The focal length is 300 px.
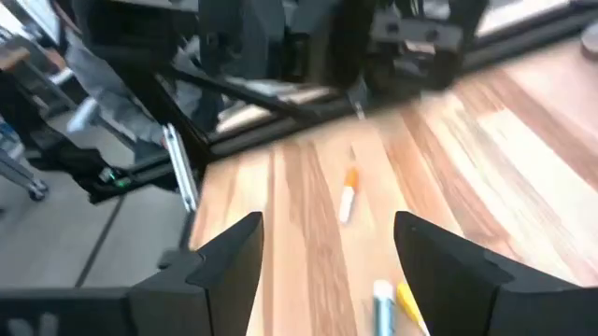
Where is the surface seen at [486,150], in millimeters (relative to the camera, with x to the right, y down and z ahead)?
(236, -24, 381)

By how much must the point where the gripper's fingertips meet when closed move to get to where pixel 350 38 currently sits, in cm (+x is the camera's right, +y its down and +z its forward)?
(1.2, -7.7, 2.6)

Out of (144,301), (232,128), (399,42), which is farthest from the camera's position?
(232,128)

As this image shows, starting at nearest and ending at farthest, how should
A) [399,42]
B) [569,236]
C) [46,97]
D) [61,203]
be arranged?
[399,42] → [569,236] → [61,203] → [46,97]

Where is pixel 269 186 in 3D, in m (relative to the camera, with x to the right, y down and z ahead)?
(-0.048, 0.026, 0.487)

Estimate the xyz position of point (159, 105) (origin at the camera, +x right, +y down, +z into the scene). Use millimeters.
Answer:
(-233, -106, 500)

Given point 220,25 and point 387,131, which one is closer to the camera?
point 220,25

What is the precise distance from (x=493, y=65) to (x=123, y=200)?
2397 mm

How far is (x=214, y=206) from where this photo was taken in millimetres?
502

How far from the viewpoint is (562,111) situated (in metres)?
0.379

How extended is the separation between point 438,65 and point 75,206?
117.73 inches

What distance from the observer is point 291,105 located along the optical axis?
533mm

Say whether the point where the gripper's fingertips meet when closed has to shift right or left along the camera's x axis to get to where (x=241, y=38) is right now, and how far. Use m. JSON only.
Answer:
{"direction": "left", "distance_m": 0.036}

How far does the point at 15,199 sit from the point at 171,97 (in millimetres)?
3644

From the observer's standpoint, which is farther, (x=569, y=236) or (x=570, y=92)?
(x=570, y=92)

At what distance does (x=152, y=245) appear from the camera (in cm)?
174.4

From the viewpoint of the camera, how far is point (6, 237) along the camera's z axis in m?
2.505

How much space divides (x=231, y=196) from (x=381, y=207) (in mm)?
250

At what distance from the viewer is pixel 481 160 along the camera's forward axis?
0.375 metres

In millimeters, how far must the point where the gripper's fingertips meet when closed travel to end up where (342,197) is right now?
312

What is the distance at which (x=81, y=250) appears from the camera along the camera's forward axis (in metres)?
1.985

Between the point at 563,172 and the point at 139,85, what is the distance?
1.878ft

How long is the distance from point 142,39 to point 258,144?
41.5 centimetres

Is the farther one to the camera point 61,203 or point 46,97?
point 46,97

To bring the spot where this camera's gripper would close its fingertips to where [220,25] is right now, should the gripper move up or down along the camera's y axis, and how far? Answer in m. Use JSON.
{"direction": "up", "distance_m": 0.083}

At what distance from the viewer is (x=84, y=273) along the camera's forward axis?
1.810m

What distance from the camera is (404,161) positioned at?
42.1 centimetres
